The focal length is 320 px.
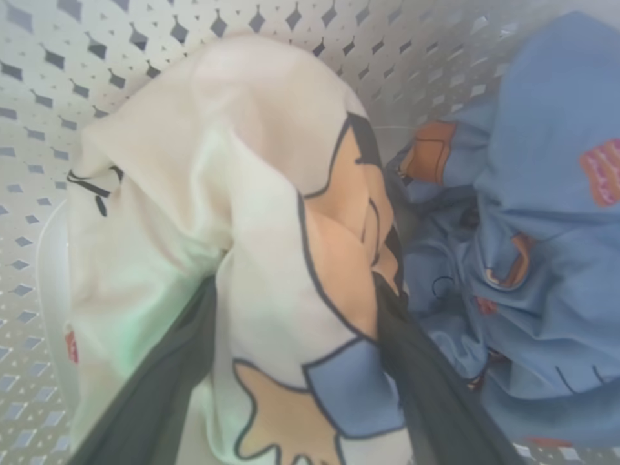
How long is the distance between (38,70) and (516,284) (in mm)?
185

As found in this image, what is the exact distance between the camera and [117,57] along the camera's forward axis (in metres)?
0.107

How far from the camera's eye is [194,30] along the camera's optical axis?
0.355 ft

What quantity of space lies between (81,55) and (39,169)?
0.181ft

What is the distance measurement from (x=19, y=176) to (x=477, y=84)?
205 mm

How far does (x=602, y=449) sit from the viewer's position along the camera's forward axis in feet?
0.440

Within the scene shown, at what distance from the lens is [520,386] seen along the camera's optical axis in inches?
5.36

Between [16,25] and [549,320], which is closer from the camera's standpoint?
[16,25]

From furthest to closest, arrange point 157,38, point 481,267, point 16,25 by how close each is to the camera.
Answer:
point 481,267 > point 157,38 > point 16,25

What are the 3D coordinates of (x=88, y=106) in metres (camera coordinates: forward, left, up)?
(0.118, 0.084, 0.048)

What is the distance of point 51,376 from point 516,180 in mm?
210

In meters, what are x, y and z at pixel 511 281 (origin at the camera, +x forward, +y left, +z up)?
(0.127, -0.080, -0.020)

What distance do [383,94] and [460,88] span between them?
3.8 centimetres

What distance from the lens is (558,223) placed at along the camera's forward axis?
0.378 ft

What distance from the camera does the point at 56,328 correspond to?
0.141 metres

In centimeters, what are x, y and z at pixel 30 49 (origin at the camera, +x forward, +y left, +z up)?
(9.2, 8.4, 5.5)

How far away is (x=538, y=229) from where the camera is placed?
11.9 centimetres

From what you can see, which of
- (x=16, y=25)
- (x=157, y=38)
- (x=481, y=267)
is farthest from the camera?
(x=481, y=267)

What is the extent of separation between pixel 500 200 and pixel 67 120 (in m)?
0.169

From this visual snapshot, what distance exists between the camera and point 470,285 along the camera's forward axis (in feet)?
0.458

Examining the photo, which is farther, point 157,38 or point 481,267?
point 481,267

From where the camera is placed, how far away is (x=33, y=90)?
103 millimetres
